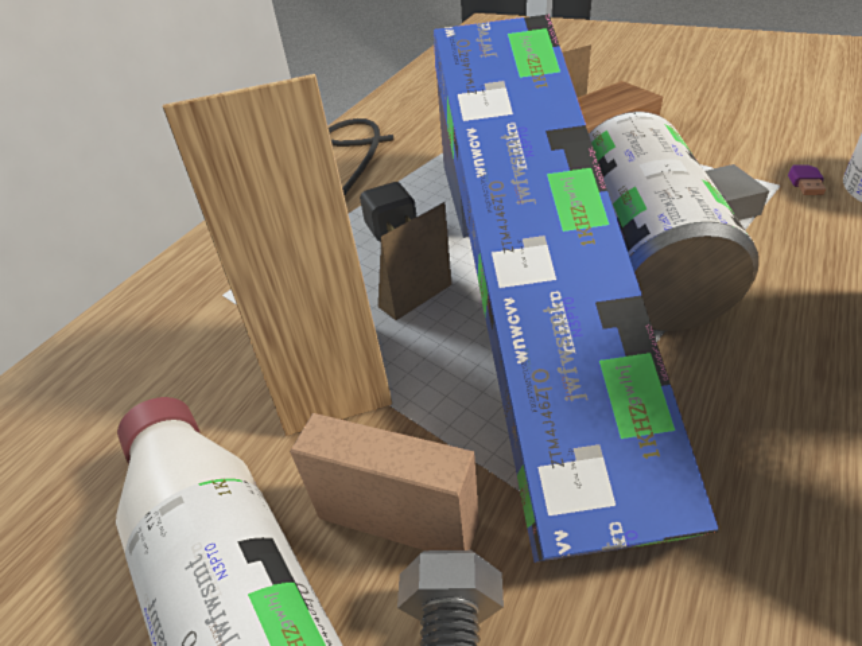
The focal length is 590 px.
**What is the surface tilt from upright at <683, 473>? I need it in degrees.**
68

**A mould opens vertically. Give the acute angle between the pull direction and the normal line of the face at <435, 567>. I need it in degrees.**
0

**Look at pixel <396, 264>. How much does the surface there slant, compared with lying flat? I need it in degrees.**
90

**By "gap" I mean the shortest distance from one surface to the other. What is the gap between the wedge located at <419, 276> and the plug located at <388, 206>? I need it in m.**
0.029

